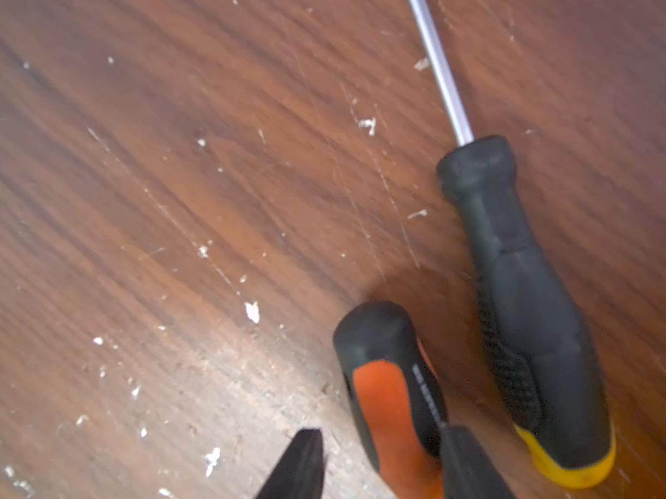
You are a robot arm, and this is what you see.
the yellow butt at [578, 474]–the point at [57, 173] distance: 0.18 meters
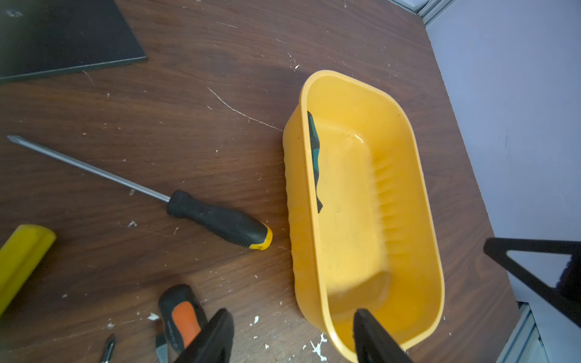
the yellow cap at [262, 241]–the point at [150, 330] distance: 0.10 meters
